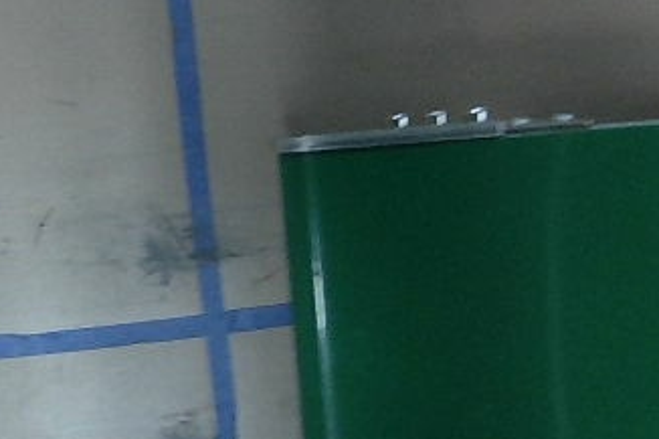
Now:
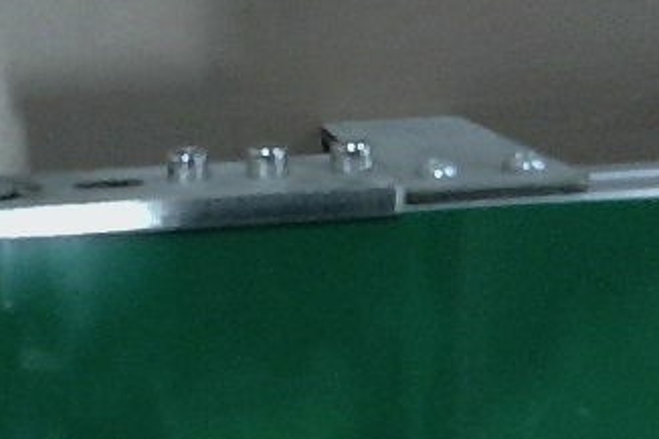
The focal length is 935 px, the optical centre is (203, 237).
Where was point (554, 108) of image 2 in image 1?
[584, 109]
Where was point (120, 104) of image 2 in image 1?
[340, 115]
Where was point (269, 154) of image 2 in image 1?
[438, 114]
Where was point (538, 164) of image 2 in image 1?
[568, 117]
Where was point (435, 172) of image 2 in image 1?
[517, 122]
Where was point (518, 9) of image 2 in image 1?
[558, 56]
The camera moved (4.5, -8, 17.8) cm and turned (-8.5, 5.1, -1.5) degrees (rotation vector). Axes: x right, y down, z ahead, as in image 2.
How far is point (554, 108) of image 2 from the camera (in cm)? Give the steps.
Same point in image 1: (584, 109)
Lens distortion: small
Corrected for the turn = (584, 109) rotated by (8.5, -5.1, 1.5) degrees = (505, -21)
Parallax in y = -21 - 108 = -129 px
Pixels from centre = -21 - 237 = -258 px
Depth = (focal length * move down - pixels from centre * move ahead) / parallax = (935 * (-8) - (-258) * 17.8) / (-129) = (-7480 - (-4592.4)) / (-129) = -2887.6 / (-129) = 22.4 cm
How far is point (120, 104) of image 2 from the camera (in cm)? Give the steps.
Same point in image 1: (340, 115)
Lens distortion: small
Corrected for the turn = (340, 115) rotated by (8.5, -5.1, 1.5) degrees = (264, -25)
Parallax in x = 264 - 120 = 144 px
Pixels from centre = 264 - 203 = 61 px
Depth = (focal length * move right - pixels from centre * move ahead) / parallax = (935 * 4.5 - 61 * 17.8) / 144 = (4207.5 - 1085.8) / 144 = 3121.7 / 144 = 21.7 cm
